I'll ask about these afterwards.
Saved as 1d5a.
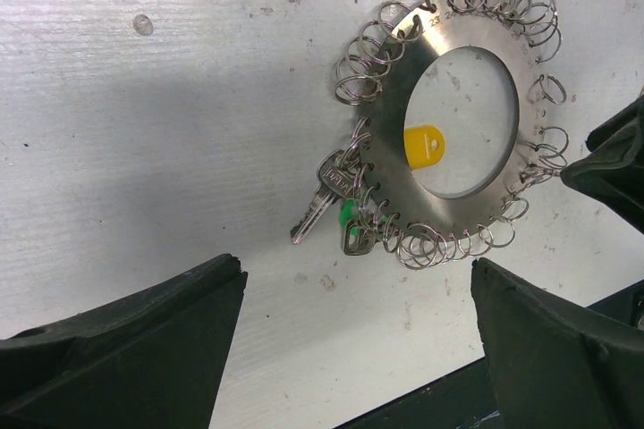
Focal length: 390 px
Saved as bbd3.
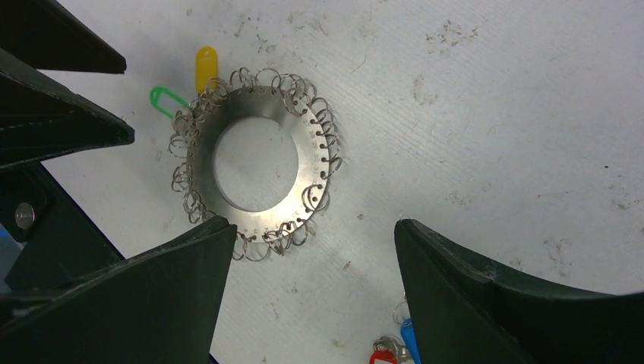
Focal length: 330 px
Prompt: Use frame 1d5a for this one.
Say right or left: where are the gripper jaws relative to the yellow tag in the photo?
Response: left

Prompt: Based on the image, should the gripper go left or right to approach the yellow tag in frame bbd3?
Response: left

